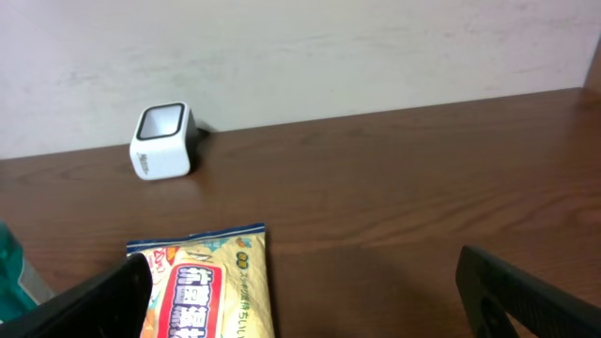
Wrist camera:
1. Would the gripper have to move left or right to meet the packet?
Relative to the end effector, the packet falls on the left.
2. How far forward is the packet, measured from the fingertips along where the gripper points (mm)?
For the fingertips to be even with the packet, the arm must advance 99mm.
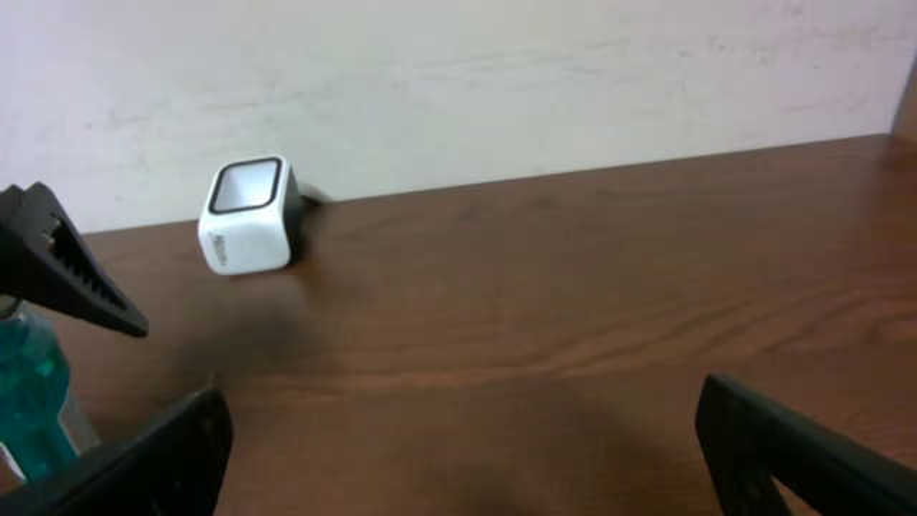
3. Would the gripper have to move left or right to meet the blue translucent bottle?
Relative to the end effector, the blue translucent bottle falls on the left.
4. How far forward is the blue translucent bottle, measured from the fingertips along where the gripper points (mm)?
For the fingertips to be even with the blue translucent bottle, the arm must advance 90mm.
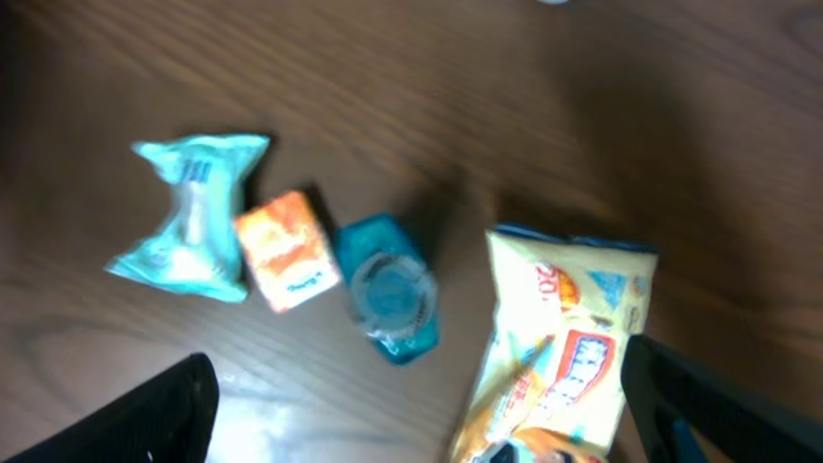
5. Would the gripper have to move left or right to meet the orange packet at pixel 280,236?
Relative to the end effector, the orange packet at pixel 280,236 falls on the left.
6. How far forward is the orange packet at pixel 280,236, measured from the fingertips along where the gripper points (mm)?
For the fingertips to be even with the orange packet at pixel 280,236, the arm must advance 191mm.
